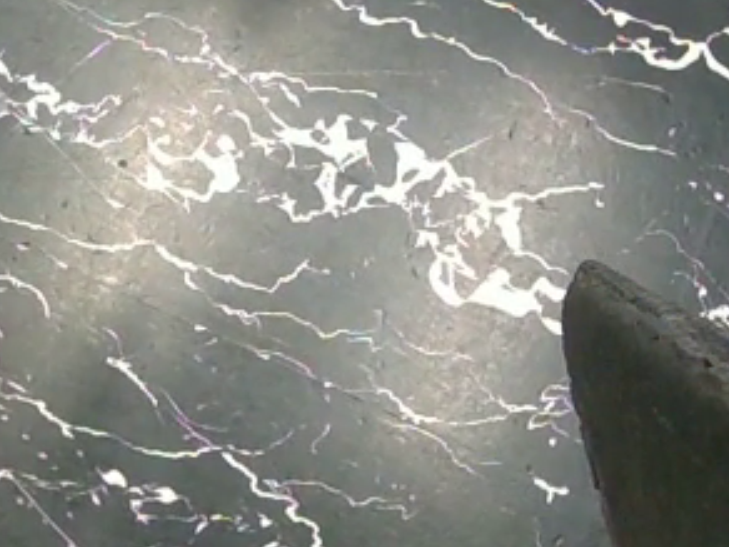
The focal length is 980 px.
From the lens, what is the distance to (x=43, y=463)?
0.400 metres

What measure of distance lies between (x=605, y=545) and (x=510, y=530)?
0.140 feet

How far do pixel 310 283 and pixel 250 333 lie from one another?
0.033m

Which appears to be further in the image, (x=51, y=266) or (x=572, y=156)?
(x=572, y=156)

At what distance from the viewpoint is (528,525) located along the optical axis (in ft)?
1.442

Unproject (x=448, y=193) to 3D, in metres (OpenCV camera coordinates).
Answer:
(0.036, -0.036, 0.437)

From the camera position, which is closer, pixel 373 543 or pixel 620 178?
pixel 373 543

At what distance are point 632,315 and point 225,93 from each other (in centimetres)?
32.0

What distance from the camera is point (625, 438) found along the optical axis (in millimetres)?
128

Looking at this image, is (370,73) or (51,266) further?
(370,73)

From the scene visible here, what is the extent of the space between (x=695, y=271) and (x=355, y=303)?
0.157 meters

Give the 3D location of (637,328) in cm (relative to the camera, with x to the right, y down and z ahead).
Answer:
(3.3, 0.6, 12.3)

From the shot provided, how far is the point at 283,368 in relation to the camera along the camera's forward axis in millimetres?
420

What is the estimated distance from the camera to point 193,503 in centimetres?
41.1

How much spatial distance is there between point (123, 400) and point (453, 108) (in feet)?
0.626

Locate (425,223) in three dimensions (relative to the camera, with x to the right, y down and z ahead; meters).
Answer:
(0.026, -0.023, 0.435)

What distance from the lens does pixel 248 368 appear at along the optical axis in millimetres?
417

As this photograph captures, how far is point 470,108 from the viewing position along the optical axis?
441 mm

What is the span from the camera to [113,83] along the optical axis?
16.12 inches

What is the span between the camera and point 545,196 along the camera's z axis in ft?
1.464

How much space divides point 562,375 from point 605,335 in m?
0.317
